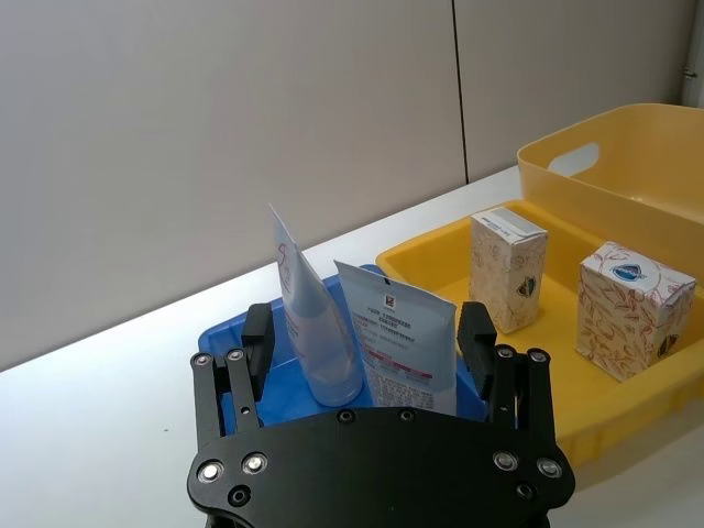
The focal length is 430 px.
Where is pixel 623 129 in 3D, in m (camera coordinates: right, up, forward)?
(0.312, 0.156, 0.493)

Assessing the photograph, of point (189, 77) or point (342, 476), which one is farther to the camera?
point (189, 77)

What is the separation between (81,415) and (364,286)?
33.3cm

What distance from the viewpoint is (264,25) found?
429mm

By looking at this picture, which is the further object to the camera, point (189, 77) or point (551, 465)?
point (189, 77)

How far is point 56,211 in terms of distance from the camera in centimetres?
42.7

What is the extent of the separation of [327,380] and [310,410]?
0.168ft

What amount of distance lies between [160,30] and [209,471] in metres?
0.41

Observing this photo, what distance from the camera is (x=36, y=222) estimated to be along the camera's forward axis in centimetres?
42.3

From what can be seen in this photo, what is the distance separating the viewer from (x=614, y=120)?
0.49 meters

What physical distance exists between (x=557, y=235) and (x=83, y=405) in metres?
0.48

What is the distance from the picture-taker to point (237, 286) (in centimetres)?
52.8

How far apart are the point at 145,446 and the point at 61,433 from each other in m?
0.09

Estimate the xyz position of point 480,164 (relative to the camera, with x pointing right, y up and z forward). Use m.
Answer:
(0.201, 0.157, 0.673)

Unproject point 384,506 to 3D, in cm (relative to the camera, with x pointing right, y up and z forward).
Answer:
(0.8, -5.6, 9.9)

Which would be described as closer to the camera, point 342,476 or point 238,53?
point 342,476

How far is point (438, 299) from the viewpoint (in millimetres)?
198

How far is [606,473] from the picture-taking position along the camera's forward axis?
28.6cm

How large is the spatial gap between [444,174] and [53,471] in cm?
57.1

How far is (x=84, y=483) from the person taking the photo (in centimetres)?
33.9

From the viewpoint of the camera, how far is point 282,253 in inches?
12.23

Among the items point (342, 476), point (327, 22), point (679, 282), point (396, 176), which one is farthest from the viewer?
point (396, 176)

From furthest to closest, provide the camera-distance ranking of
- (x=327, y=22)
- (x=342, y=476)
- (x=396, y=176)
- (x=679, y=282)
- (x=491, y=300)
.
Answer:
(x=396, y=176) > (x=327, y=22) > (x=491, y=300) > (x=679, y=282) > (x=342, y=476)
